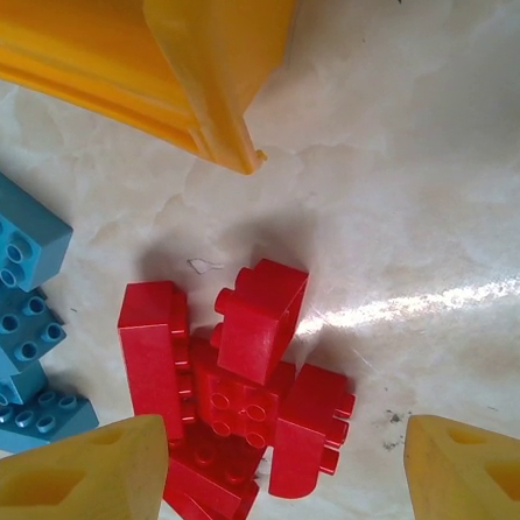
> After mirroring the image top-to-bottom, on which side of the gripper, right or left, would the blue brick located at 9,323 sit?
Left
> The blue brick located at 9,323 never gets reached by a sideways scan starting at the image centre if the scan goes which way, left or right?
Right
